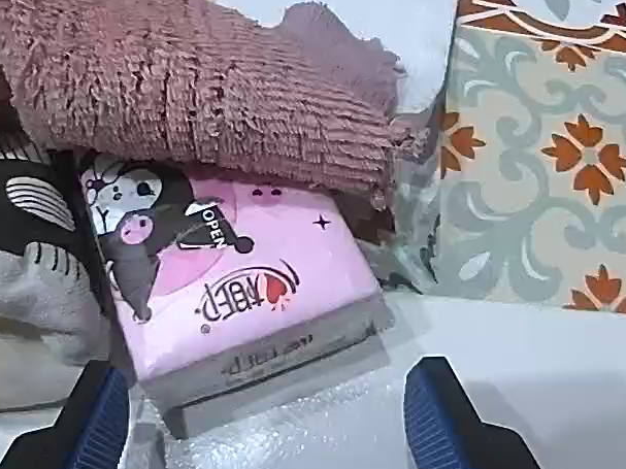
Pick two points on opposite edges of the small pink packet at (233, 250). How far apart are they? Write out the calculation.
True size: about 4.9 cm
Opposite edges: (111, 288), (340, 217)
Size in the image = sqrt((340 - 111)^2 + (288 - 217)^2) = 240 px
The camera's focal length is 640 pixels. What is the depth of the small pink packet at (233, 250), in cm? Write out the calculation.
Depth = focal length * true size / size in the image = 640 * 4.9 / 240 = 13.1 cm
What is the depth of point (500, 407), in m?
0.13
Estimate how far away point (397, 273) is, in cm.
15.2
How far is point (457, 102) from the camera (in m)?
0.18
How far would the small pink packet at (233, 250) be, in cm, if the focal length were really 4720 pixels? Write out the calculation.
Depth = focal length * true size / size in the image = 4720 * 4.9 / 240 = 96.4 cm
